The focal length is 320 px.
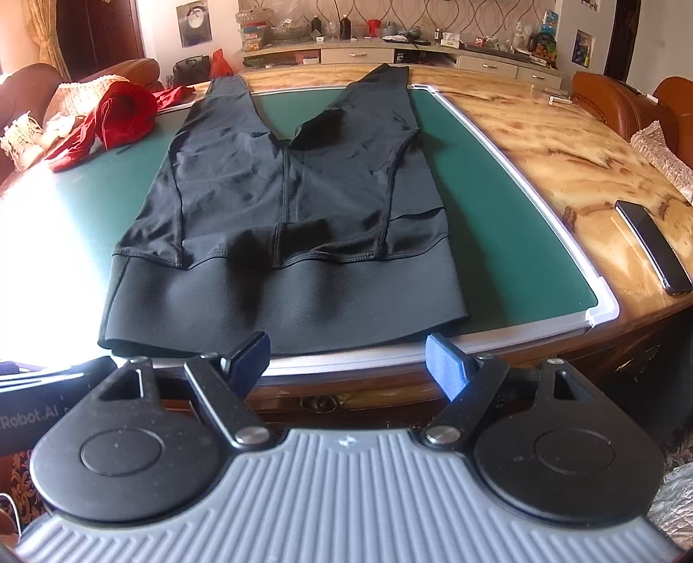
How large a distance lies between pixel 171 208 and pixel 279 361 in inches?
8.80

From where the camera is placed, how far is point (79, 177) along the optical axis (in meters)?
0.396

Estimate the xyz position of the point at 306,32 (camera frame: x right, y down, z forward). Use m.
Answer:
(-0.289, -1.555, 1.728)

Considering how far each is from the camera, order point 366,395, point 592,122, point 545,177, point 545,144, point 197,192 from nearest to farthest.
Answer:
point 366,395 → point 197,192 → point 545,177 → point 545,144 → point 592,122

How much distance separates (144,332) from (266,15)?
221.8 centimetres

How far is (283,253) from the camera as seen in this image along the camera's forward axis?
0.843 ft

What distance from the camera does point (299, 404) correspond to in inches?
8.55

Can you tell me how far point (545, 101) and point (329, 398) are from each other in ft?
3.019

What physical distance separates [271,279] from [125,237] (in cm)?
16.6

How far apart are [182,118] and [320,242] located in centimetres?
47.2

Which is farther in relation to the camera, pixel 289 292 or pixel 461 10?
pixel 461 10

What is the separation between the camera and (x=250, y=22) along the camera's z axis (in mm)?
1592

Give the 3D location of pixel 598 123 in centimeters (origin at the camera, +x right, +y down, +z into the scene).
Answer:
(71.4, -40.7, 64.9)

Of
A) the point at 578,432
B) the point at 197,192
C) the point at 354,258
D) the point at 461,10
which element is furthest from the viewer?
the point at 461,10

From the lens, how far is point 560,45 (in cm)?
180.4

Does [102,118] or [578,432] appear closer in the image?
[578,432]

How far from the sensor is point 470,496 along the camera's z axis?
1.57 inches

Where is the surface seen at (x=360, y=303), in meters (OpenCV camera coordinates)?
(0.008, 0.027, 0.228)

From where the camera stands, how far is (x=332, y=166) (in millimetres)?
361

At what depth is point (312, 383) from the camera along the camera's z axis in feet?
0.651

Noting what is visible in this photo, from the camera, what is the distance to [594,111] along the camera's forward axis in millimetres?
1173

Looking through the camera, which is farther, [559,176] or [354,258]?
[559,176]

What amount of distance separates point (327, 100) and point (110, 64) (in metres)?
2.682
